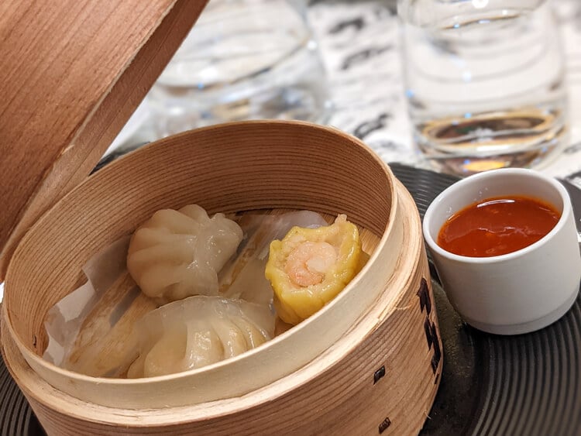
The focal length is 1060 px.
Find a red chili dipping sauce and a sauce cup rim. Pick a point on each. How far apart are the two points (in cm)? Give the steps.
Red chili dipping sauce: pixel (496, 227), depth ≈ 41.7 cm
Sauce cup rim: pixel (489, 176), depth ≈ 43.0 cm
Gap across the image ≈ 2.1 cm
Depth gap = 43.0 − 41.7 = 1.3 cm
Distance = √(gap across the image² + depth gap²) = √(2.1² + 1.3²) = 2.5 cm
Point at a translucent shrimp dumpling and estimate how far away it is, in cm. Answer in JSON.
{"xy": [198, 334], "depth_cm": 40.9}
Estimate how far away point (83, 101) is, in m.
0.371
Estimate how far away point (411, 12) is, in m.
0.569
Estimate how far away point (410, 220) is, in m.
0.399
